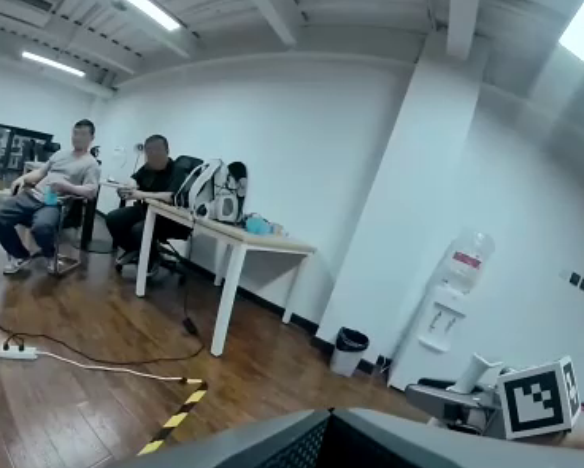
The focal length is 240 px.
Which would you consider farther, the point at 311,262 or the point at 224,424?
the point at 311,262

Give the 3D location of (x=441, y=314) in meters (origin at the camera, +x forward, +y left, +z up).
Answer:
(1.383, -1.027, -0.519)

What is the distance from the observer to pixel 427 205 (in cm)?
158.3

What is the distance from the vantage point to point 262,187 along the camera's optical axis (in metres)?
2.441

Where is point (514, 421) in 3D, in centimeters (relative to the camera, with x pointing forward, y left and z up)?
(11.8, -20.4, -16.0)

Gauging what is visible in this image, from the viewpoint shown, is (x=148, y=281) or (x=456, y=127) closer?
(x=456, y=127)

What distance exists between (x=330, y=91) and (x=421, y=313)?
83.51 inches

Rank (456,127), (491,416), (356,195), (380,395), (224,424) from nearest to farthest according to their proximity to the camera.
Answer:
(491,416)
(224,424)
(380,395)
(456,127)
(356,195)

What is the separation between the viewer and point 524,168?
1409mm

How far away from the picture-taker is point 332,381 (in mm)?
1373

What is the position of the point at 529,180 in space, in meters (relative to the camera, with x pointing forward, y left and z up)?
(1.387, -1.788, 0.540)

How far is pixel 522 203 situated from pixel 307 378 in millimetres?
2074

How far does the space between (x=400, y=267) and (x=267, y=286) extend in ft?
4.199

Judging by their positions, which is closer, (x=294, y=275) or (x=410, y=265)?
(x=410, y=265)

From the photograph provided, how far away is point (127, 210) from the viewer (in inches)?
73.22

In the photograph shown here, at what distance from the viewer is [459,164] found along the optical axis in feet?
4.948

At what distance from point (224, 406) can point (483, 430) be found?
1.121 m

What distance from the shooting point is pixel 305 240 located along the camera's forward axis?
2188 mm

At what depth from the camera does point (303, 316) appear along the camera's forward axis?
2.122 metres

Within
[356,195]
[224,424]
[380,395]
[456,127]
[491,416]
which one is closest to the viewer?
[491,416]

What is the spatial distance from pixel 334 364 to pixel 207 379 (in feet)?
2.921

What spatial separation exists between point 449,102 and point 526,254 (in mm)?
1306

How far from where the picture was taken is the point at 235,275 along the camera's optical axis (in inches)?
51.20
